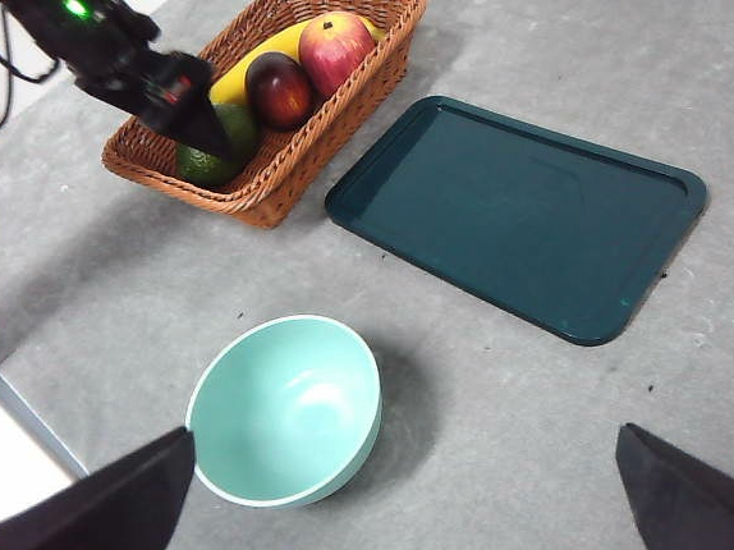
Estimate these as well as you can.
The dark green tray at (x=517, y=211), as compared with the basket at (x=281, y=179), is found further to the right in the image.
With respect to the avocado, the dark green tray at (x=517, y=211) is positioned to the right in the frame.
